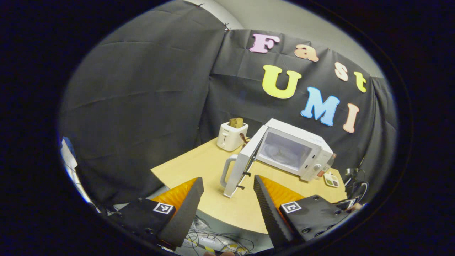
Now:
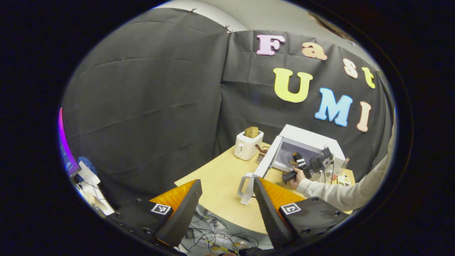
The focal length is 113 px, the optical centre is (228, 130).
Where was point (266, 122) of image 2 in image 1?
[251, 116]
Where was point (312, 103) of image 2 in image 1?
[299, 101]
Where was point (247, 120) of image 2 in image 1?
[232, 113]
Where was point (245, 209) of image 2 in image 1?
[230, 202]
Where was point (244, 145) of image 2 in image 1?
[228, 134]
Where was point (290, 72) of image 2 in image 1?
[280, 70]
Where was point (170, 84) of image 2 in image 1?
[161, 68]
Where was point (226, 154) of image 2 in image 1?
[208, 144]
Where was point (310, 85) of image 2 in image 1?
[298, 83]
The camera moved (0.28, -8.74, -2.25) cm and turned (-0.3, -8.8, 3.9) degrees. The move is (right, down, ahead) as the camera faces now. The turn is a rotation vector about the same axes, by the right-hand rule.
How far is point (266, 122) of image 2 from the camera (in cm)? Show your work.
Match in image 1: (251, 116)
Lens distortion: small
With the camera's turn undone = (251, 116) rotated by (0.3, 8.8, -3.9) degrees = (269, 113)
Shift in y = 113 - 122 = -9 px, too small to triangulate
Estimated depth ≈ 102.3 cm
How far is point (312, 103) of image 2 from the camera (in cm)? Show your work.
Match in image 1: (299, 101)
Lens distortion: too large to triangulate
Estimated depth ≈ 76.4 cm
